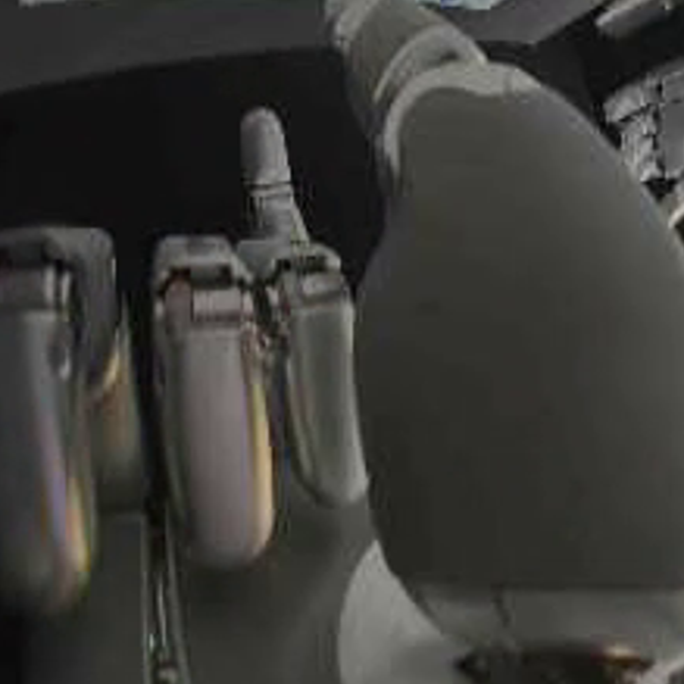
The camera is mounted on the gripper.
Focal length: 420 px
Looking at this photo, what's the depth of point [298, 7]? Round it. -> Point [298, 7] sits about 9 in away.
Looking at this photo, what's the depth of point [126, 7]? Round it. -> Point [126, 7] sits about 6 in away.
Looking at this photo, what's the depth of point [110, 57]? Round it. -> Point [110, 57] sits about 7 in away.
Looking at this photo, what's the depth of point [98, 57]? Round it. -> Point [98, 57] sits about 7 in away.
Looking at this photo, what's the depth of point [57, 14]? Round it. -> Point [57, 14] sits about 5 in away.
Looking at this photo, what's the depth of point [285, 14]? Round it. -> Point [285, 14] sits about 9 in away.
